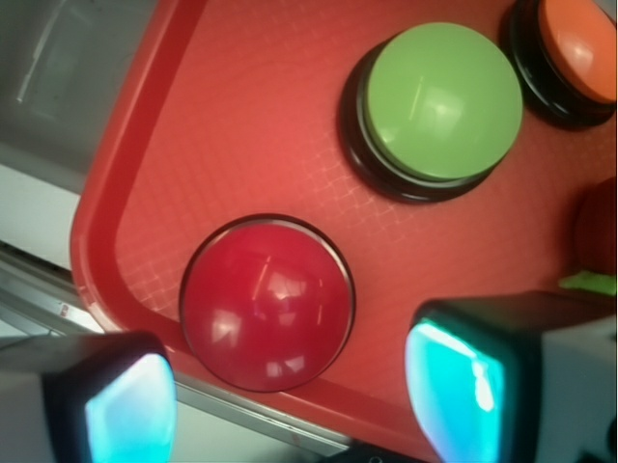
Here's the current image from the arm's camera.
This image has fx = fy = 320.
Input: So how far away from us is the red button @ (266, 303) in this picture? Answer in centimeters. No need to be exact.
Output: 13 cm.
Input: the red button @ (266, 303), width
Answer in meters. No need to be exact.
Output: 0.07 m, roughly.
